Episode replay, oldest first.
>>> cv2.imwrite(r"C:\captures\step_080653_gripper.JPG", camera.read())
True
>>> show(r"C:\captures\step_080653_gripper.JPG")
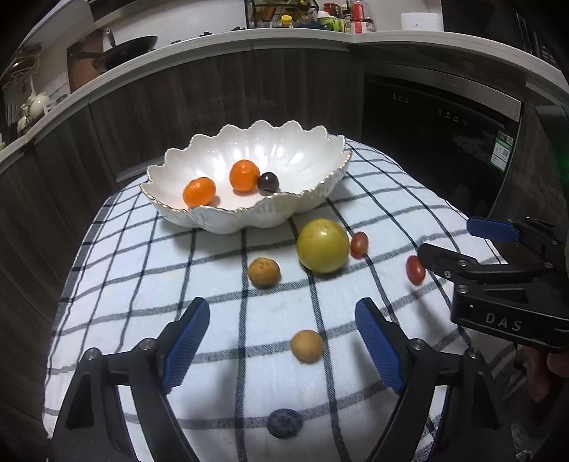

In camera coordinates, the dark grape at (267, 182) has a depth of 276 millimetres.
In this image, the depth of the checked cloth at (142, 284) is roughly 199 millimetres.
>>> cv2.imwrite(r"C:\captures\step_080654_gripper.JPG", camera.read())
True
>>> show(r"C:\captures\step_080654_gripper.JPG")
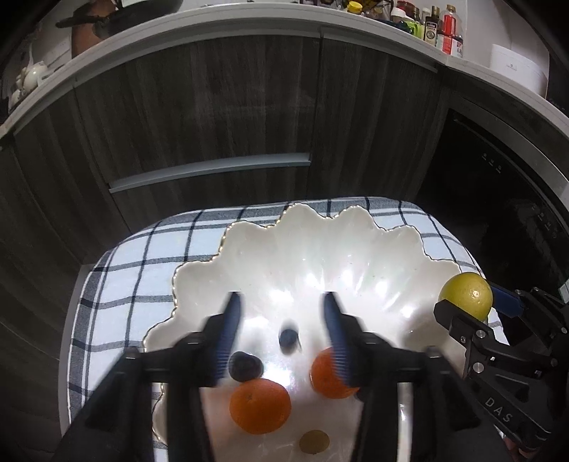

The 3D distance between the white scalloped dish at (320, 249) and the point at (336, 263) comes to 24 millimetres.
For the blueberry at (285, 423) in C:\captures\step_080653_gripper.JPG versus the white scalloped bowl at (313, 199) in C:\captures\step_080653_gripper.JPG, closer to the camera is the blueberry.
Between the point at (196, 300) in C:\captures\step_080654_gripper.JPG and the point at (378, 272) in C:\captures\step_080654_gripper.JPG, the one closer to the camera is the point at (196, 300) in C:\captures\step_080654_gripper.JPG.
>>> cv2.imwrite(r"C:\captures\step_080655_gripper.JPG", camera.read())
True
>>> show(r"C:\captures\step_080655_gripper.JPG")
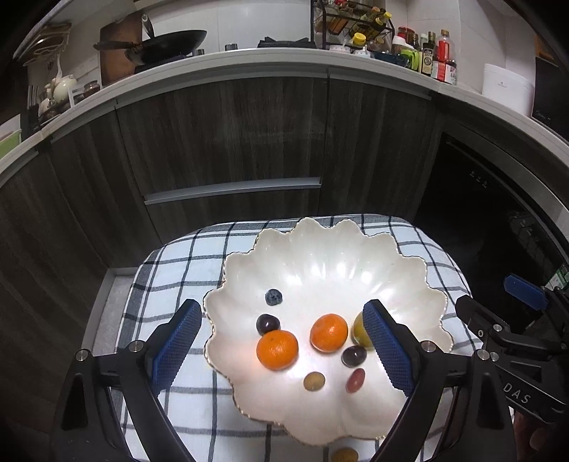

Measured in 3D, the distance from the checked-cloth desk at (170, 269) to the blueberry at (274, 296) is 183 millimetres.
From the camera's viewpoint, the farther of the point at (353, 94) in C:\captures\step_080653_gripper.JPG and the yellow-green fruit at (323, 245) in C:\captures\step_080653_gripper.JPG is the point at (353, 94) in C:\captures\step_080653_gripper.JPG.
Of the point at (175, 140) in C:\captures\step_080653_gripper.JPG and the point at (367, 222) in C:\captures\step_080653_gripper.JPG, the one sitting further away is the point at (175, 140) in C:\captures\step_080653_gripper.JPG.
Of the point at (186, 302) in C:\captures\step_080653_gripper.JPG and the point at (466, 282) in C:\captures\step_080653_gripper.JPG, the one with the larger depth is the point at (186, 302) in C:\captures\step_080653_gripper.JPG.
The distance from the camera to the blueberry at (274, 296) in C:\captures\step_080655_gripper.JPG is 277 millimetres.
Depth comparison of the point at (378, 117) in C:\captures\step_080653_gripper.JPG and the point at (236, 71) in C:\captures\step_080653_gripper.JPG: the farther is the point at (378, 117) in C:\captures\step_080653_gripper.JPG.
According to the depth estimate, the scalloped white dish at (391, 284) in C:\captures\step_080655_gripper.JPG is 281 millimetres from the camera.
